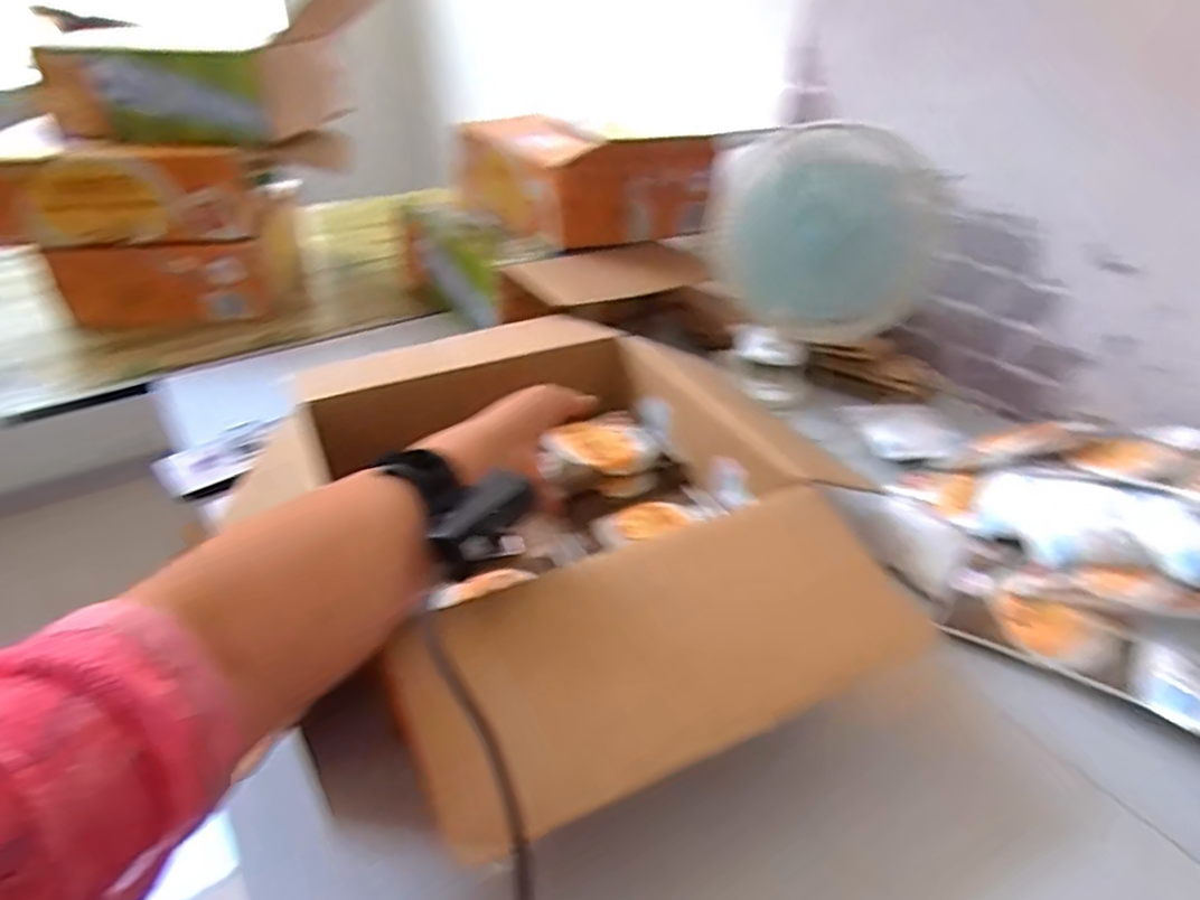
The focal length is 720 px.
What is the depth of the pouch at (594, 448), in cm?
66.3
